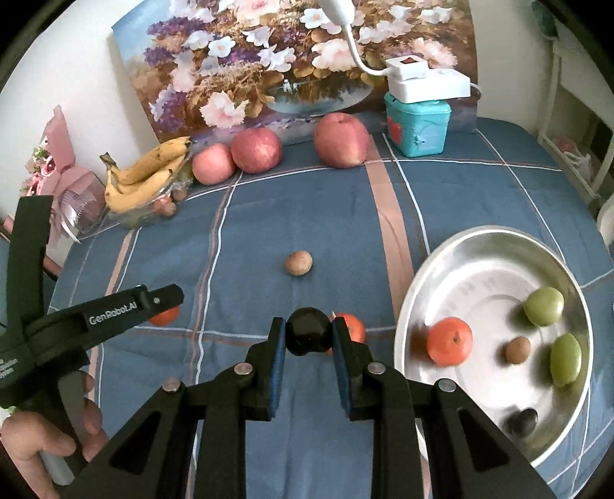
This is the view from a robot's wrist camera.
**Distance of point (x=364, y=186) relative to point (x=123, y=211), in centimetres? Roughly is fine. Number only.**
38

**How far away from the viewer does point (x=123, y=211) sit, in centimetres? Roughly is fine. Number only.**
31

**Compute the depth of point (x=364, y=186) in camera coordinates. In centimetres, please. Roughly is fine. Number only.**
27

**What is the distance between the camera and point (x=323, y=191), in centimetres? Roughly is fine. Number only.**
28

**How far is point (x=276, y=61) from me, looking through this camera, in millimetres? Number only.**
248

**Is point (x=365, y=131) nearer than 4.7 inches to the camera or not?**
no

